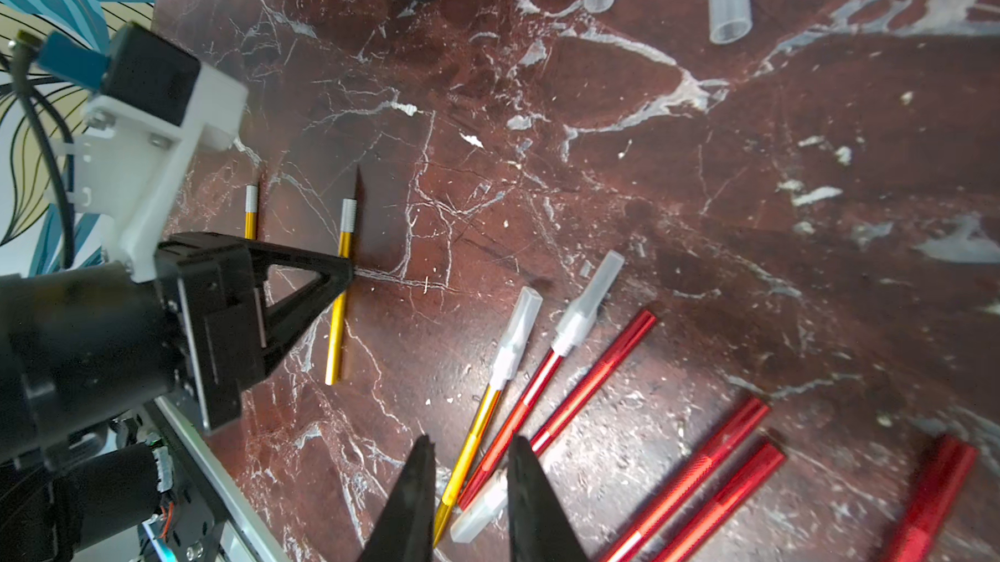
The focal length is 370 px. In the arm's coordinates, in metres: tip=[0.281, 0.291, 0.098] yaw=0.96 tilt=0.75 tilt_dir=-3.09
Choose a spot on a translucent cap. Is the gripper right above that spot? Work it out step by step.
Translucent cap: at (516, 336)
Spot straight below the gripper: (565, 380)
Offset right in the picture ~ -0.020 m
Offset up in the picture ~ 0.018 m
Picture right, in the arm's axes = (cos(yaw), sin(yaw)) = (cos(0.96), sin(0.96)) = (0.574, 0.819)
Picture up, in the arm's axes = (-sin(yaw), cos(yaw)) = (-0.819, 0.574)
Move = offset right * picture right + offset up * picture up = -0.020 * (0.574, 0.819) + 0.018 * (-0.819, 0.574) = (-0.026, -0.006) m
New position = tip + move = (0.281, 0.291) + (-0.026, -0.006) = (0.255, 0.285) m
Distance to move = sqrt((-0.026)**2 + (-0.006)**2) = 0.027 m
Lined up (within 0.02 m)? 0.027 >= 0.02, so no
